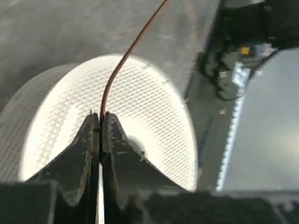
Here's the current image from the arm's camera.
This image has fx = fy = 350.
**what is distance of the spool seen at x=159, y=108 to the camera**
About 34.2 cm.

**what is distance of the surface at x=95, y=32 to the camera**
About 37.0 cm.

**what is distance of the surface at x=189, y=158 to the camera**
About 37.2 cm.

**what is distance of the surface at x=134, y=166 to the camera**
About 9.2 cm.

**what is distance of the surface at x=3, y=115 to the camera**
About 29.0 cm.

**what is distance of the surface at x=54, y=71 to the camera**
About 33.0 cm.

